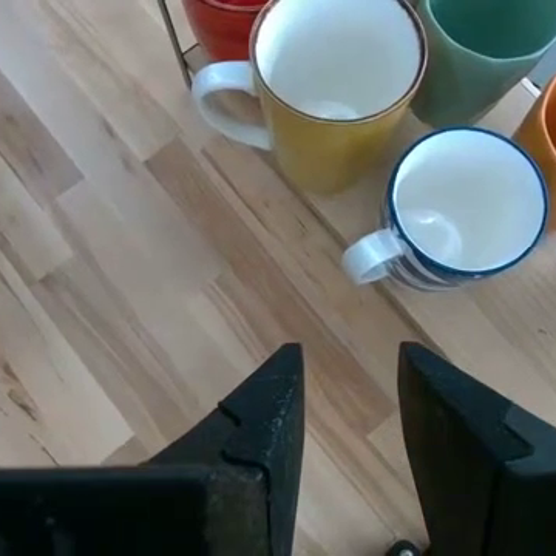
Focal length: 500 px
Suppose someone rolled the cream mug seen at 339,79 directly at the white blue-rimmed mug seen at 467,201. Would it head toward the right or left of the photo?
right
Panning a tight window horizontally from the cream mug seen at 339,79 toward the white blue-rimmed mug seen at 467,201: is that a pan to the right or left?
right
